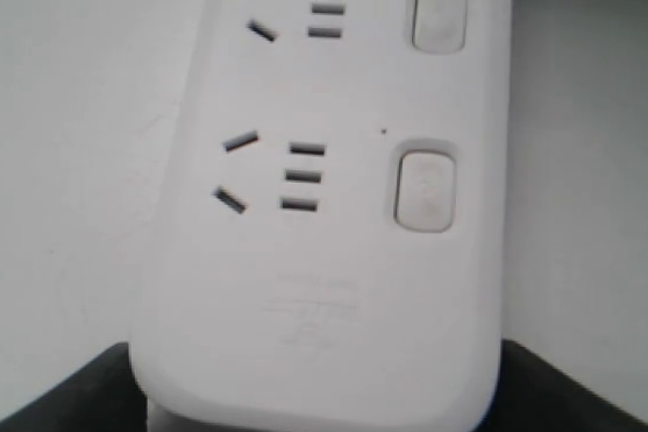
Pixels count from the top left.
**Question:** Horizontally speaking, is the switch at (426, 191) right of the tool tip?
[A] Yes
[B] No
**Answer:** A

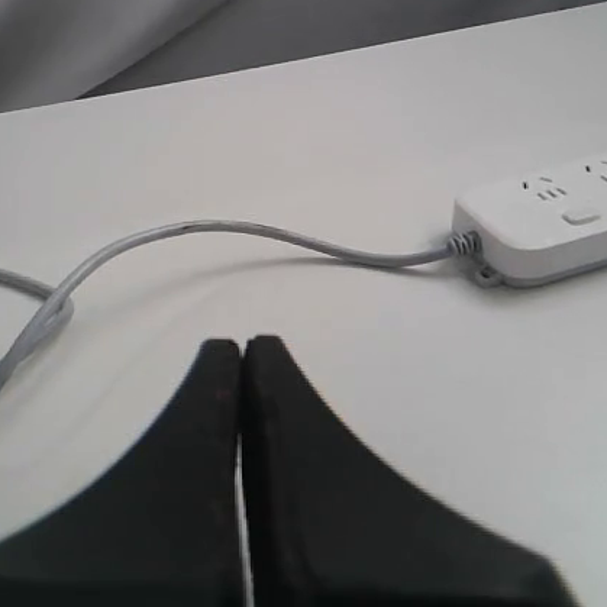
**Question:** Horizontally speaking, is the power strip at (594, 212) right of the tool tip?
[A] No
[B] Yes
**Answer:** B

